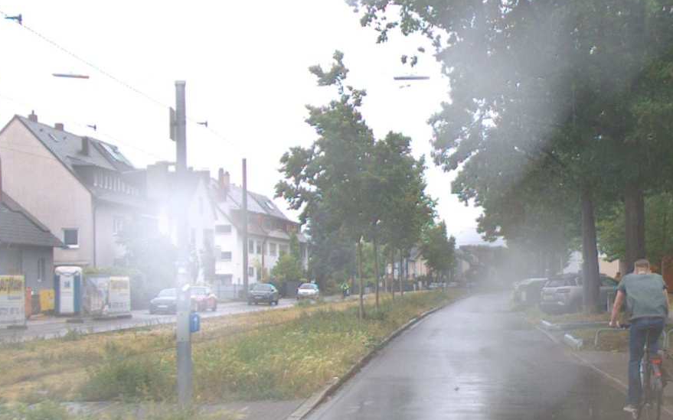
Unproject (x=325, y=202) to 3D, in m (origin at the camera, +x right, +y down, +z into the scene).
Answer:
(-0.29, -0.19, 34.57)

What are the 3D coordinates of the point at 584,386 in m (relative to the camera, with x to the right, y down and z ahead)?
(2.42, 1.65, 11.89)

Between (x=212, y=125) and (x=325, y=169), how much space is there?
83.0ft

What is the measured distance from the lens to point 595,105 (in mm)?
27145

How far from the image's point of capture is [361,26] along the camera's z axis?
30.7 metres

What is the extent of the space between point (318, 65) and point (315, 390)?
64.3 feet

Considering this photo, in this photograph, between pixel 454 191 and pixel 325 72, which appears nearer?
pixel 325 72

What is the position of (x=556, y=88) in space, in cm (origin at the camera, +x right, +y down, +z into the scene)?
(469, -249, 2629)

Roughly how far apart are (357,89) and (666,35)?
1061cm

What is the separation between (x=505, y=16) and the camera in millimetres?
30020

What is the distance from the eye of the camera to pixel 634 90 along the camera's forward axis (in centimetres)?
2955

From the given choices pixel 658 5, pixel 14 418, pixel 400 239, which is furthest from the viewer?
pixel 400 239

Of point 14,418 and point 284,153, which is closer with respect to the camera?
point 14,418

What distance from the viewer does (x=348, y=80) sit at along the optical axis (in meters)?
35.8

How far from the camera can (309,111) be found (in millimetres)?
35616

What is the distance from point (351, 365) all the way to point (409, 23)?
38.1 feet

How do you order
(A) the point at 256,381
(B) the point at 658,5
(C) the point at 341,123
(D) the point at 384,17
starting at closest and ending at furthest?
(A) the point at 256,381, (B) the point at 658,5, (D) the point at 384,17, (C) the point at 341,123

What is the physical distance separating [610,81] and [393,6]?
594 centimetres

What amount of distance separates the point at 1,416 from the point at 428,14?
651 inches

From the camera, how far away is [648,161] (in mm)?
28951

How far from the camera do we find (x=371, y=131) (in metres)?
41.5

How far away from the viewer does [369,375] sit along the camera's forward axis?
2065 centimetres

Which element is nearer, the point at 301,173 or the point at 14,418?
the point at 14,418
